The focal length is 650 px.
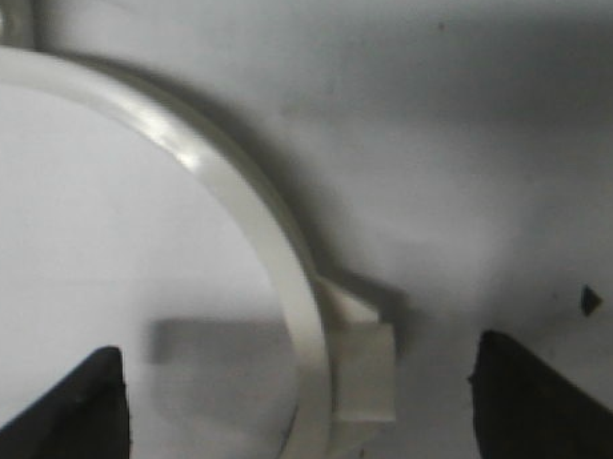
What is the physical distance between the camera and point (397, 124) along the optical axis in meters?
0.129

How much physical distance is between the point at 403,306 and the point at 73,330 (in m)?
0.069

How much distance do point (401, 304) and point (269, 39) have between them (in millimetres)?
59

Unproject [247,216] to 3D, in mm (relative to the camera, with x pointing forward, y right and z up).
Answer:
(111, -10, 2)

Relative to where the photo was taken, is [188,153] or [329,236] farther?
[329,236]

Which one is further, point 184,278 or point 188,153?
point 184,278

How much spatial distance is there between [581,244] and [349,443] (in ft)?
0.198

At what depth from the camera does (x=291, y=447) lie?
12.5 cm

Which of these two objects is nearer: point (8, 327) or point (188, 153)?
point (188, 153)

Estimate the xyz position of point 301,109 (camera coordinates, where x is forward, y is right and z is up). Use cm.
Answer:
(12.8, -0.1, 2.4)

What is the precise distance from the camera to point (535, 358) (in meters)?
0.104

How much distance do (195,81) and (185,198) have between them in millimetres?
23

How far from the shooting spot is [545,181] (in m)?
0.130

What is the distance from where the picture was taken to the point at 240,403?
0.460 ft

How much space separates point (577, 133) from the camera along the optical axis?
0.128 meters

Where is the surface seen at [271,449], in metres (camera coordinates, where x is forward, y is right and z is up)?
(0.142, -0.008, -0.047)

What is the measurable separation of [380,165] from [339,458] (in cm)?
6.3

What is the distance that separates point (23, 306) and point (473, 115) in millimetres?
99

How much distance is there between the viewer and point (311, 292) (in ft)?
0.371

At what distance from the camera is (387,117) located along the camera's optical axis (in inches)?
5.05

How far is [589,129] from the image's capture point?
0.421 feet
